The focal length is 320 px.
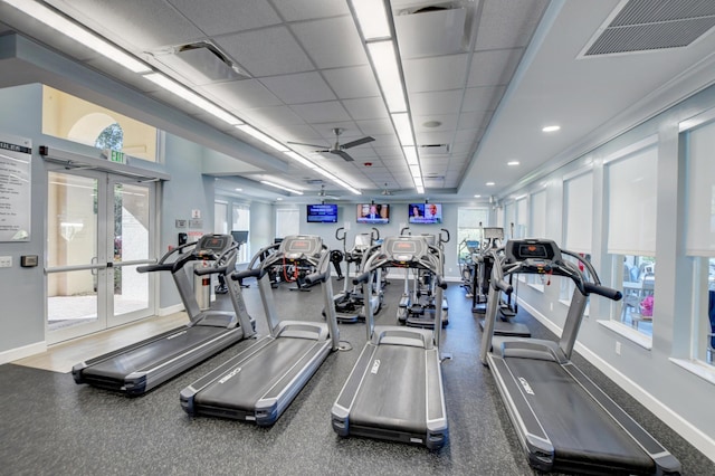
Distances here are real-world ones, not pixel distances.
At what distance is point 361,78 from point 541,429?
3342 millimetres

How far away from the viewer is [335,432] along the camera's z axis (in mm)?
2514

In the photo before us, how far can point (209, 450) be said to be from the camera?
231 cm

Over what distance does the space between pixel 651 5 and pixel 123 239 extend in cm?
671

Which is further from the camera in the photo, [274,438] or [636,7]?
[274,438]

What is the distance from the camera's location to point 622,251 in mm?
3588

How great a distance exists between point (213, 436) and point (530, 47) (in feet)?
12.6

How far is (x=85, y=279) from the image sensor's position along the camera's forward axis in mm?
4762

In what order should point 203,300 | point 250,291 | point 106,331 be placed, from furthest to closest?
point 250,291, point 203,300, point 106,331

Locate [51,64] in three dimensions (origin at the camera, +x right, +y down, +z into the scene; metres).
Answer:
(-2.55, -1.45, 2.66)

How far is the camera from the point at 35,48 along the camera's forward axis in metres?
2.54

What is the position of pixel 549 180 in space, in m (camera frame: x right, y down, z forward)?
(3.41, -1.03, 5.68)

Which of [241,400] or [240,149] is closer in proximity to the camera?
[241,400]

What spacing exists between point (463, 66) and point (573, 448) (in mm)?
3073

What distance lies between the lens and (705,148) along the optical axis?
2498mm

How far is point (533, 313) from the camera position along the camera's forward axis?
6297mm

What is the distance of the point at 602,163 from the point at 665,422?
279cm

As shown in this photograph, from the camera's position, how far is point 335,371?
3.62 meters

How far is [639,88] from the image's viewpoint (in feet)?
8.92

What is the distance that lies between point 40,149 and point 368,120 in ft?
13.5

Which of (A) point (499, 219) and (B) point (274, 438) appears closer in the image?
(B) point (274, 438)

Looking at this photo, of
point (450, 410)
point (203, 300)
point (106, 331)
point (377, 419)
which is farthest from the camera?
point (203, 300)

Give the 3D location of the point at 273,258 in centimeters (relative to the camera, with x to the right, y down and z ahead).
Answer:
(-113, 28, 428)
